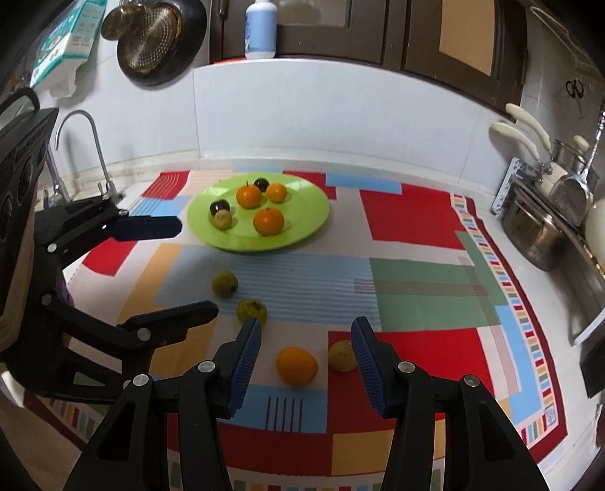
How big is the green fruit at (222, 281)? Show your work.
Physical size ≈ 2.6 cm
Opposite edges: (216, 275), (234, 293)
Size in the image = √((234 − 216)² + (293 − 275)²) = 25 px
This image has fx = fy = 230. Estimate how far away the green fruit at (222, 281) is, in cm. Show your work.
Depth = focal length × physical size ÷ size in the image = 230 × 2.6 ÷ 25 = 23.9 cm
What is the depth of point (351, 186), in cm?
43.1
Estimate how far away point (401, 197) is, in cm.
42.0
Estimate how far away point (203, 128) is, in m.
0.391
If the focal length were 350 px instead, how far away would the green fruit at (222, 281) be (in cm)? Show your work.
Depth = focal length × physical size ÷ size in the image = 350 × 2.6 ÷ 25 = 36.4 cm
